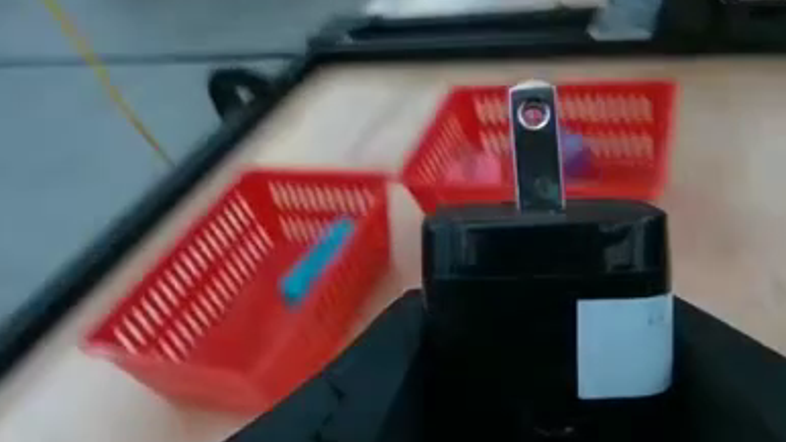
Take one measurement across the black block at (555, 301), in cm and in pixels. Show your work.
True size ≈ 3.1 cm
Opposite edges: (427, 308), (671, 296)
Size in the image = sqrt((671 - 427)^2 + (308 - 296)^2) = 244 px
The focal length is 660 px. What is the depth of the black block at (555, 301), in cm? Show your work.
Distance = focal length * true size / size in the image = 660 * 3.1 / 244 = 8.4 cm
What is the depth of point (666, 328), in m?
0.083
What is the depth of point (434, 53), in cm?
61.9
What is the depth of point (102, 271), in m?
0.454
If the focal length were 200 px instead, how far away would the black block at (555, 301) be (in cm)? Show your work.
Distance = focal length * true size / size in the image = 200 * 3.1 / 244 = 2.5 cm
